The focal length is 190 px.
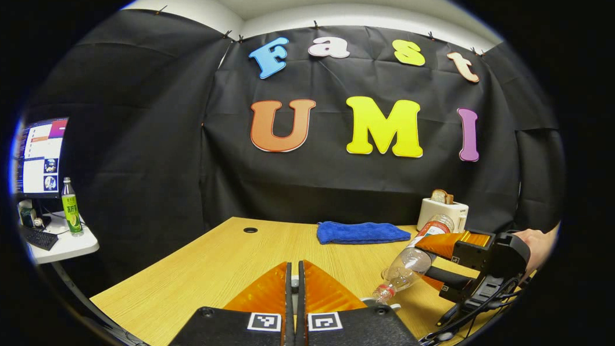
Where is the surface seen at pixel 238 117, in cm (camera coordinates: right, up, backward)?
(-33.0, 31.1, -81.0)

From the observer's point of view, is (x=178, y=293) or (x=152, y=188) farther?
(x=152, y=188)

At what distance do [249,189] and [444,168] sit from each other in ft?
2.93

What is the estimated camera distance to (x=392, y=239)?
550 millimetres

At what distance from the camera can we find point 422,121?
0.70 m

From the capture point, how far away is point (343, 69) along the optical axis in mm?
791

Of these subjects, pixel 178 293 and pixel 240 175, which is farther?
pixel 240 175

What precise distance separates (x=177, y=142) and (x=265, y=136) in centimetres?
39.5

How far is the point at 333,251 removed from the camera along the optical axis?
1.576 ft

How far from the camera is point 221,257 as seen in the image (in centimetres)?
37.5

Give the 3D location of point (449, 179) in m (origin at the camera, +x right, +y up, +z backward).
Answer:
(0.655, -0.019, -0.667)

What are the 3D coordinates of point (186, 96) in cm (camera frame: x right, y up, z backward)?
(-53.8, 41.1, -63.9)

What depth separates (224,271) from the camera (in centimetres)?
31.5

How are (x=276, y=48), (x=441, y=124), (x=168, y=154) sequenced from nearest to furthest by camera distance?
(x=168, y=154), (x=441, y=124), (x=276, y=48)

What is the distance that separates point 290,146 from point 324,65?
1.760 feet

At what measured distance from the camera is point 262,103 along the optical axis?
82.1cm

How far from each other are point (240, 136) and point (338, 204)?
1.798 feet

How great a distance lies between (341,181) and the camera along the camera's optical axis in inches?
28.83

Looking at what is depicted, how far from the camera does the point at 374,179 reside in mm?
717

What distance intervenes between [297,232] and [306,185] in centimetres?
22.2

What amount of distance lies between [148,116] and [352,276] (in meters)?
0.88

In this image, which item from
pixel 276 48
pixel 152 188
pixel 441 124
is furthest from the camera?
pixel 276 48

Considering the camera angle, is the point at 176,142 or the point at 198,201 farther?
the point at 198,201
